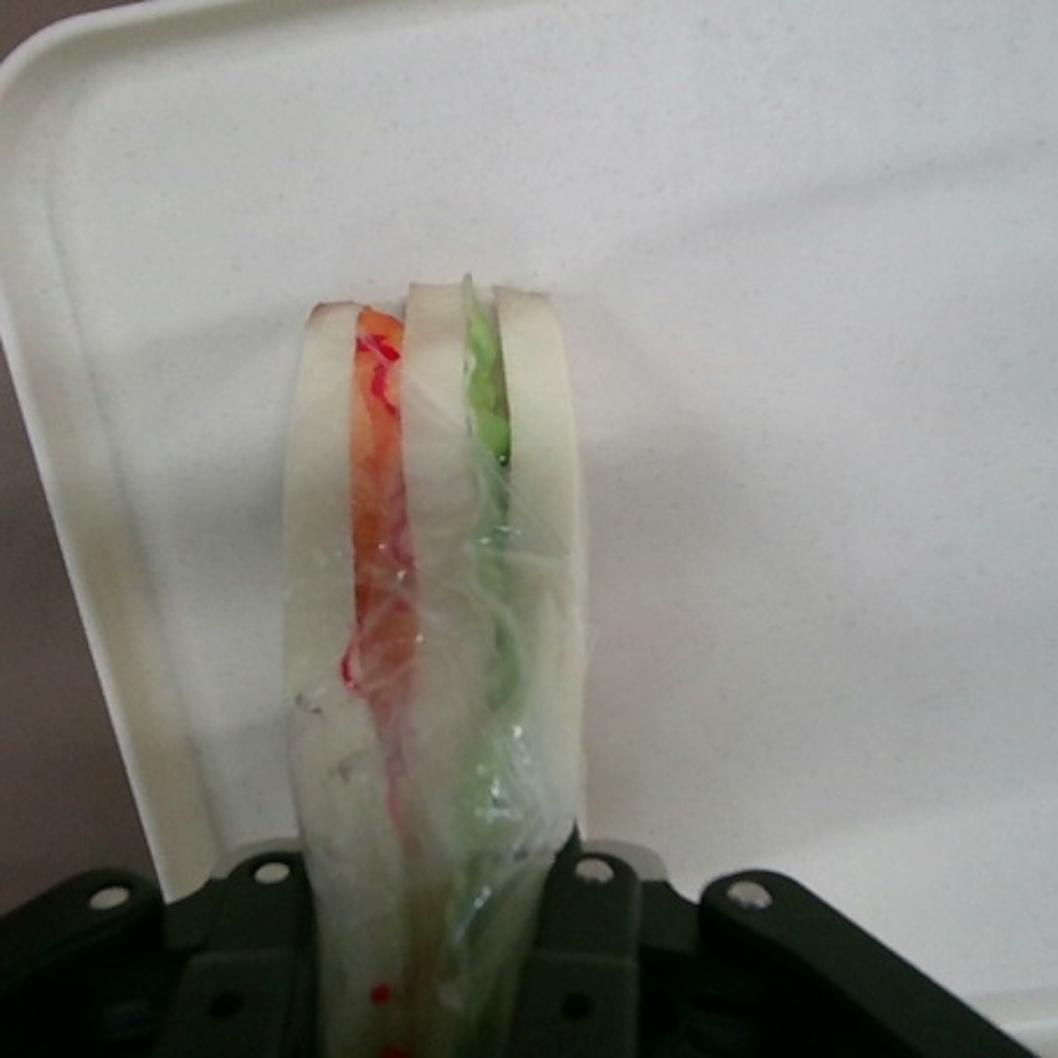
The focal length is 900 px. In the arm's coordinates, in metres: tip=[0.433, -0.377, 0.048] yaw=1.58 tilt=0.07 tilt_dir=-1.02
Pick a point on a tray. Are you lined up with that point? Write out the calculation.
Tray: pixel (894, 408)
Spot straight below the gripper: (460, 800)
Offset right in the image ≈ 0.088 m
Offset up in the image ≈ 0.067 m
Image right, in the arm's axes = (cos(yaw), sin(yaw)) = (cos(1.58), sin(1.58)) = (-0.009, 1.000)
Image up, in the arm's axes = (-sin(yaw), cos(yaw)) = (-1.000, -0.009)
Move = offset right × image right + offset up × image up = 0.088 × (-0.009, 1.000) + 0.067 × (-1.000, -0.009) = (-0.068, 0.087) m
Target = tip + move = (0.433, -0.377) + (-0.068, 0.087) = (0.365, -0.290) m
Length of the move = √((-0.068)² + 0.087²) = 0.110 m
Lined up (within 0.02 m)? 0.110 ≥ 0.02, so no
